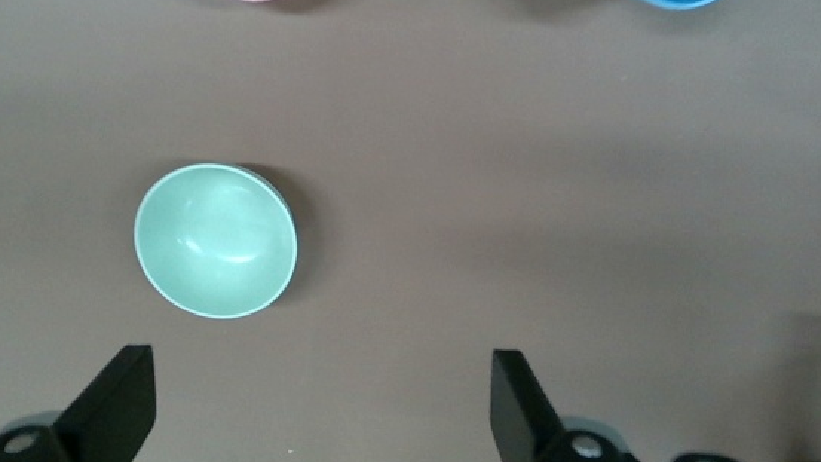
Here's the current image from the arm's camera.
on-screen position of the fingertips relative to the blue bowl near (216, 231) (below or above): below
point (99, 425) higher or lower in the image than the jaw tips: lower
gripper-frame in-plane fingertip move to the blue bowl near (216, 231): left by 12.2 cm, down by 5.3 cm
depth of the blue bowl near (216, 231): 52.2 cm
